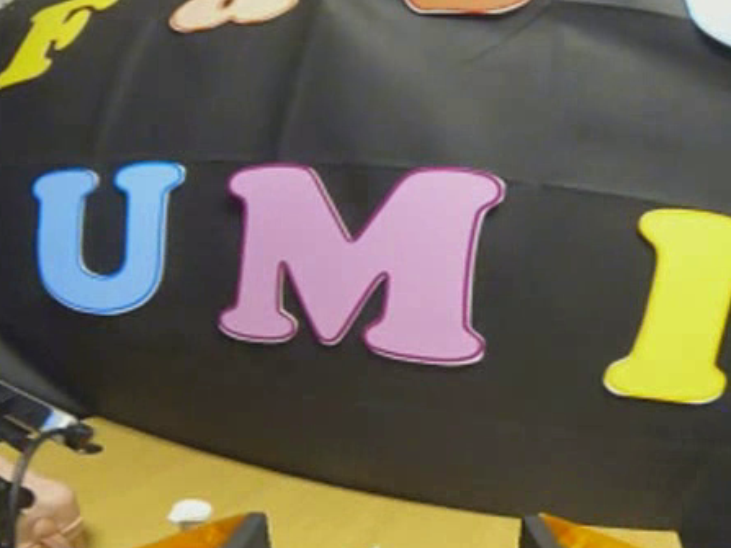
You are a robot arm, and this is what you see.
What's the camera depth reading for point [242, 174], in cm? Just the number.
71.0
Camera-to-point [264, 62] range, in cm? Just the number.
70.2
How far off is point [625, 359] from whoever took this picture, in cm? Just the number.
56.6
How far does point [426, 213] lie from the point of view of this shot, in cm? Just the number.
63.3
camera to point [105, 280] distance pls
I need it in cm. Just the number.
81.4
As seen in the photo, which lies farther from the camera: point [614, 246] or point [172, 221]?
point [172, 221]
